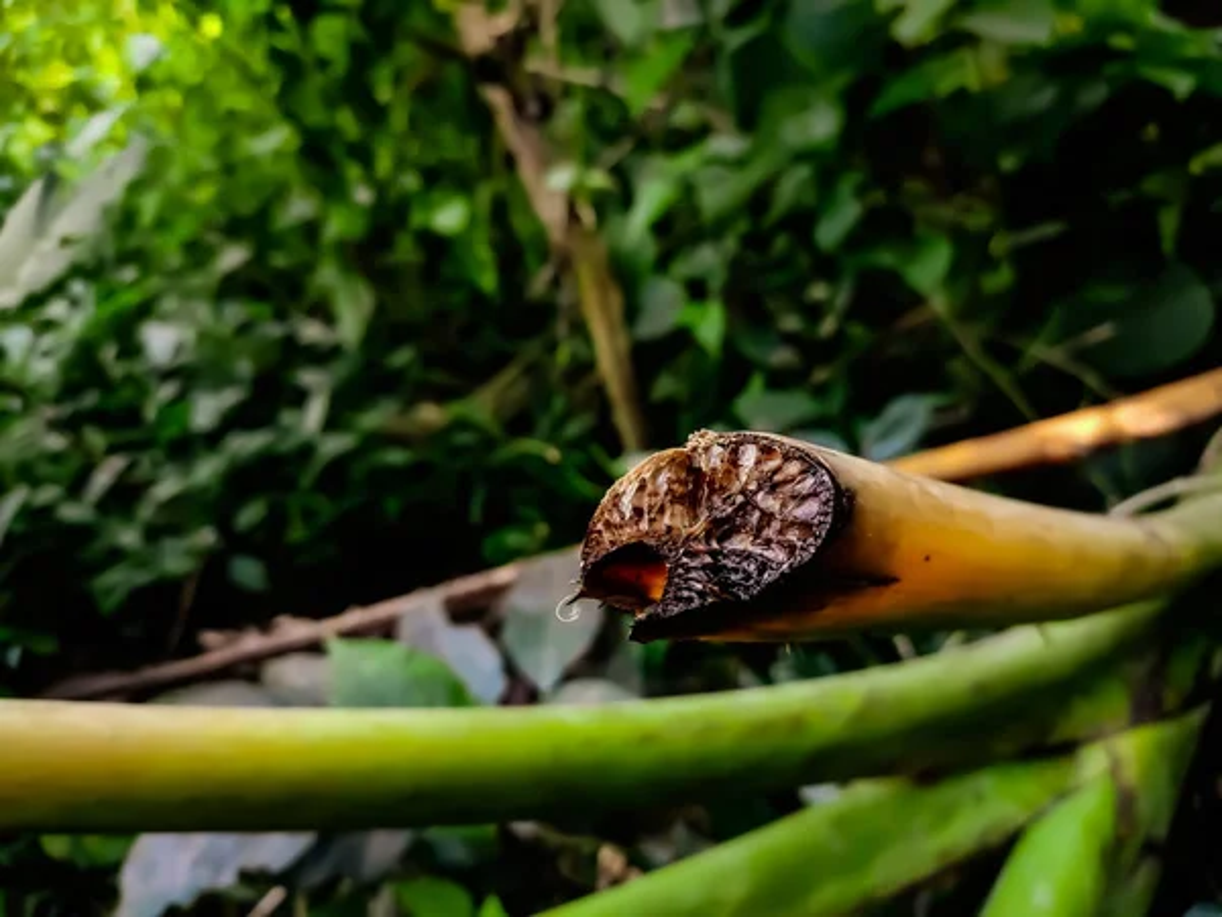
Give me the depth of the leaf at (542, 624).
Answer:
55.2 cm
Report the depth value at the thin twig at (290, 638).
Answer:
61.2 cm
Could you work out the distance between the thin twig at (290, 638) and the green leaf at (390, 677)?
Answer:
14.8 cm
